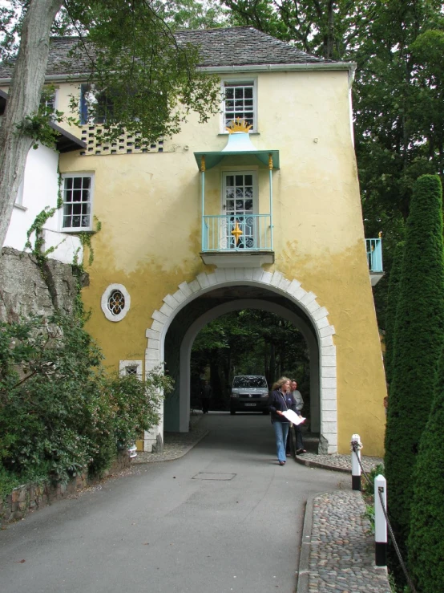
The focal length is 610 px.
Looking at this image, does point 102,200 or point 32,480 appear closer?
point 32,480

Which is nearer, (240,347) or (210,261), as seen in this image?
(210,261)

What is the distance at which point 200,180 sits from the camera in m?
14.9

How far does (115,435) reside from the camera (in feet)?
37.0

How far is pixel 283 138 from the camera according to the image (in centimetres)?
1499

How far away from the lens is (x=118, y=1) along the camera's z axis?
32.2 ft

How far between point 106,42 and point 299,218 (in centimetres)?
635

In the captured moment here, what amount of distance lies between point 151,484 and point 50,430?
227 centimetres

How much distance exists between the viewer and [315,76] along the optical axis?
49.5ft

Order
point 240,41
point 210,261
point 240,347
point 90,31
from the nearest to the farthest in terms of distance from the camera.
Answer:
point 90,31 < point 210,261 < point 240,41 < point 240,347

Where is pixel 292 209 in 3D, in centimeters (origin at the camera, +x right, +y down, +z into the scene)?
(172, -210, 1468)

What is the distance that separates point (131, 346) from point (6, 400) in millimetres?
6307

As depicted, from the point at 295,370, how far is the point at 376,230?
13245 mm

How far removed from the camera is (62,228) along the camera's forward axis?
50.1 feet

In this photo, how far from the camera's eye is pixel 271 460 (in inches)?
518

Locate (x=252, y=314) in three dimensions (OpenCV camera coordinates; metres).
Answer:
(1.66, 0.99, 32.62)

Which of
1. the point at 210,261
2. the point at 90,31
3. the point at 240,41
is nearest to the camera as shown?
the point at 90,31

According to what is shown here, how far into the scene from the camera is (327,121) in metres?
14.9

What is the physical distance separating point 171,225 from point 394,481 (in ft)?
30.7

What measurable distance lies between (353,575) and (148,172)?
37.8 ft

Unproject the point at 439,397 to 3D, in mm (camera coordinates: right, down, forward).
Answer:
(1962, 911, 5461)

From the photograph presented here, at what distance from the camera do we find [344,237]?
14.5 metres

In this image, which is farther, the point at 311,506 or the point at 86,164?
the point at 86,164
